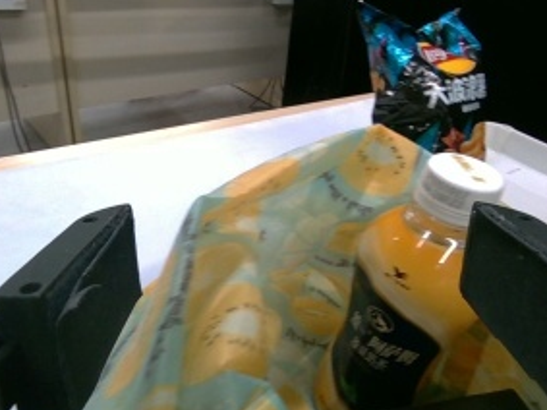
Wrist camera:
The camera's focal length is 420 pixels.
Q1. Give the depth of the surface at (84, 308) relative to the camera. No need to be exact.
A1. That's 71 mm.

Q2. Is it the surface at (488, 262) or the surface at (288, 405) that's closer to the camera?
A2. the surface at (488, 262)

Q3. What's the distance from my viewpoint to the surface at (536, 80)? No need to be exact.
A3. 1259 mm from the camera.

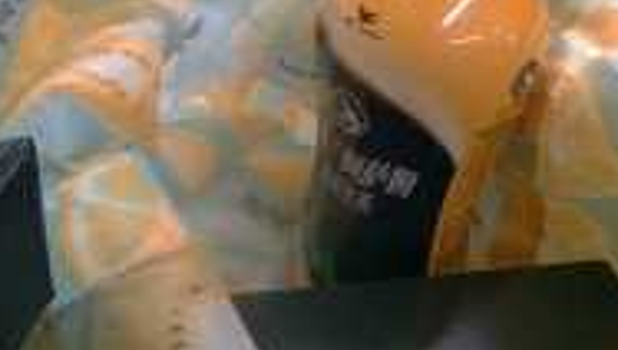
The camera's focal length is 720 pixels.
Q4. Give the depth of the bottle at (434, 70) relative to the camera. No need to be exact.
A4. That's 169 mm.

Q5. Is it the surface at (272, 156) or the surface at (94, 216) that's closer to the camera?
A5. the surface at (94, 216)

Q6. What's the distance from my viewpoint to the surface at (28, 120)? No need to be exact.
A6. 122 mm from the camera.

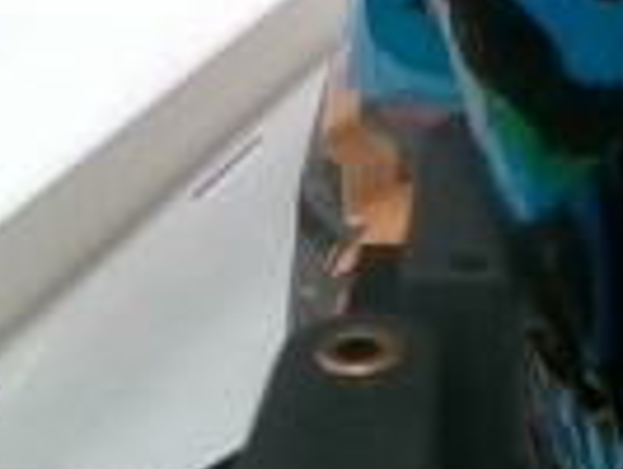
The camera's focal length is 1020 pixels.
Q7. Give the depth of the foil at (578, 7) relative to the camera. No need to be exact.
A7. That's 93 mm.

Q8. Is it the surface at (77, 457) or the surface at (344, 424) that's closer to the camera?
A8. the surface at (344, 424)

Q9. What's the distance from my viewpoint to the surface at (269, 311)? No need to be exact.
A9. 305 mm from the camera.

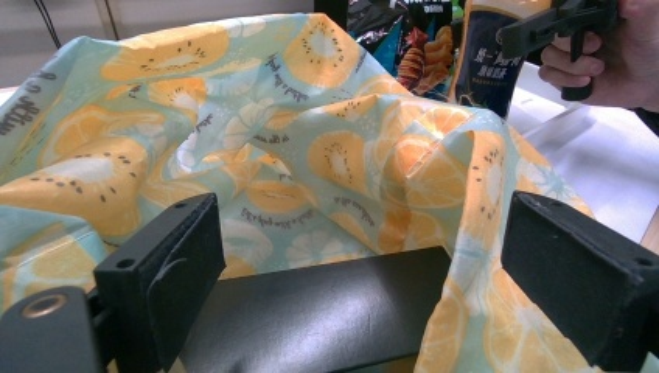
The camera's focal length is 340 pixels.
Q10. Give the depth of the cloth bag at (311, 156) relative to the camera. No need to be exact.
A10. That's 205 mm.

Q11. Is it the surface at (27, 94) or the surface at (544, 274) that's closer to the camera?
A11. the surface at (544, 274)

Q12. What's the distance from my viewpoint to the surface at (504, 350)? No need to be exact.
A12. 121 mm from the camera.

